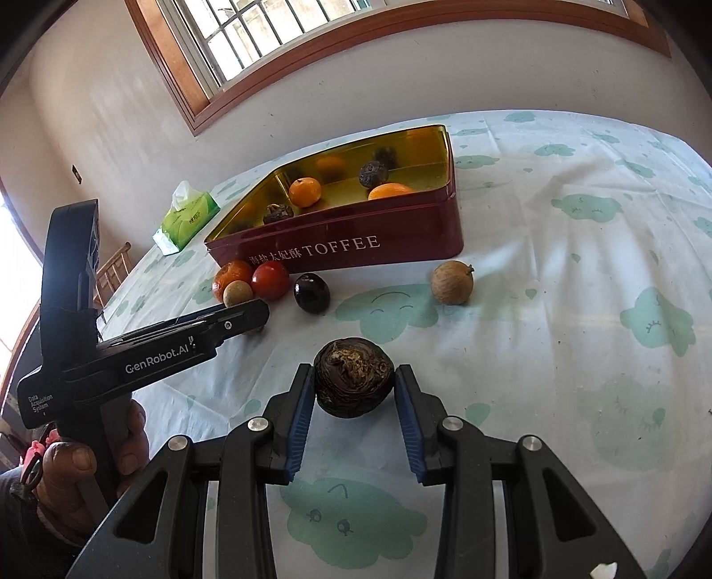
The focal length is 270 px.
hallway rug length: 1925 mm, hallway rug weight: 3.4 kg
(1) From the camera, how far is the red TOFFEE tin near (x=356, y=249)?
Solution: about 7.8 inches
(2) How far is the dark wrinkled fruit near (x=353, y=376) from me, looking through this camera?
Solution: about 4.4 inches
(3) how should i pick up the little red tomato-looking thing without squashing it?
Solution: gently, with a light grip
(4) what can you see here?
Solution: a toffee tin with some fruit in it, more small round fruits on a cloud-print tablecloth, a green tissue pack, a window, and black grippers with a hand holding one.
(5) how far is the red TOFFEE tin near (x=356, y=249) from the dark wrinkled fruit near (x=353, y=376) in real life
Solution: about 4.3 inches
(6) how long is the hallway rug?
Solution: 1925 mm
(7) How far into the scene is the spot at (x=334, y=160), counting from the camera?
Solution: about 12.7 inches
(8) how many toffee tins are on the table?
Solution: there's just one toffee tin.
